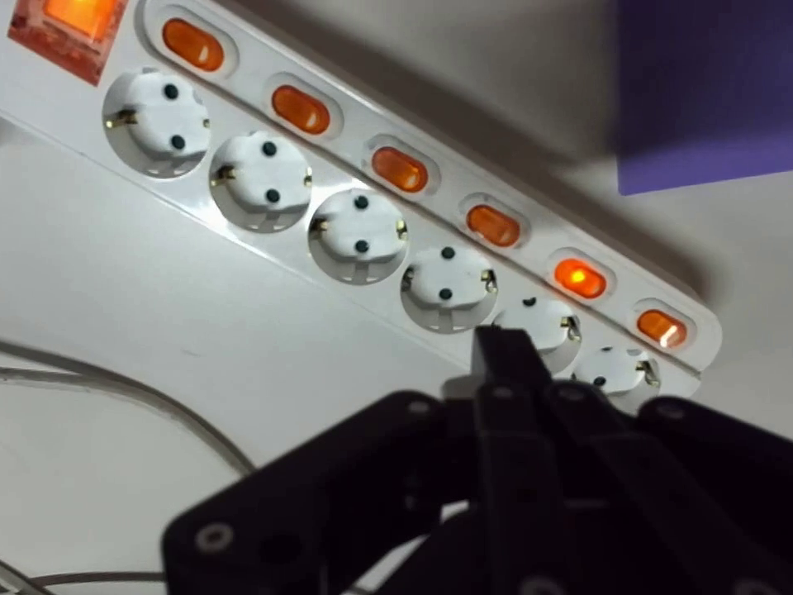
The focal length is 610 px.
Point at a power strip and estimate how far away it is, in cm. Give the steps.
Location: (154, 83)
Endpoints: (279, 273), (382, 101)
Size in pixels = √((382 - 279)² + (273 - 101)²) = 200 px
Actual size ≈ 7.7 cm
Depth = focal length · actual size / size in pixels = 610 · 7.7 / 200 = 23.5 cm
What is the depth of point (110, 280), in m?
0.29
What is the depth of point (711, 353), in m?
0.26
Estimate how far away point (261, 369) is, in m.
0.31
